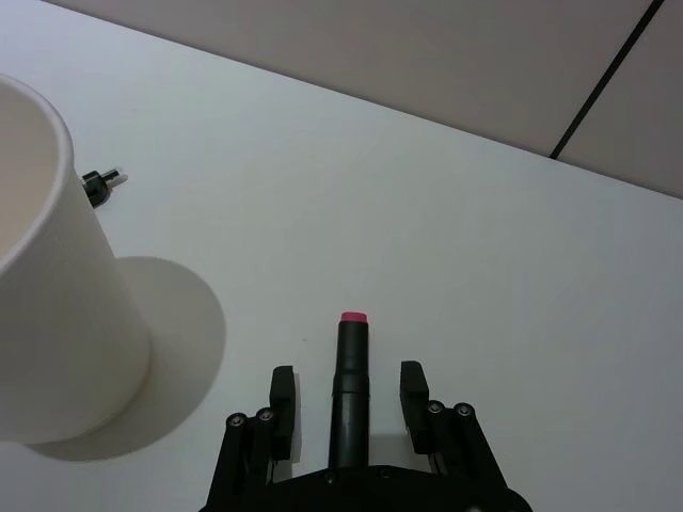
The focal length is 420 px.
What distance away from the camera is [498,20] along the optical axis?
0.745 feet

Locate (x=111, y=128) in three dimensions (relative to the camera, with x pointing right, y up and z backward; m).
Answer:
(-0.147, 0.083, -0.271)

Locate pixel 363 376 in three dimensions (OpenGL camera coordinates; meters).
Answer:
(0.011, -0.051, -0.180)

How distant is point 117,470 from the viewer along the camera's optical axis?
17.3 cm

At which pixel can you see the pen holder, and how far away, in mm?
(53,298), 106 mm

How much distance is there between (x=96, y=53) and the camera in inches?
11.95

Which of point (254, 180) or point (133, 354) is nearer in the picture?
point (133, 354)

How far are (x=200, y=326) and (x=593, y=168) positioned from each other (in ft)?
0.872

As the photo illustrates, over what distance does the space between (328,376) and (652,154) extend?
0.238 metres

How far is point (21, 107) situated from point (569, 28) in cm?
24.4

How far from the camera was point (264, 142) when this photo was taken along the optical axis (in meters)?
0.272

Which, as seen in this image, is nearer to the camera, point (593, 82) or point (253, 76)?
point (593, 82)

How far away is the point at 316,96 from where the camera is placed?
0.294 metres

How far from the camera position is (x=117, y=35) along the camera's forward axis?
31.4 centimetres

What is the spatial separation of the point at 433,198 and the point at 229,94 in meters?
0.158

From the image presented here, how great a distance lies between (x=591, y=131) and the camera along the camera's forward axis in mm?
259

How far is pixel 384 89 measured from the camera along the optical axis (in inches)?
11.41

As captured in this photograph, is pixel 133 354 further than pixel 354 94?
No
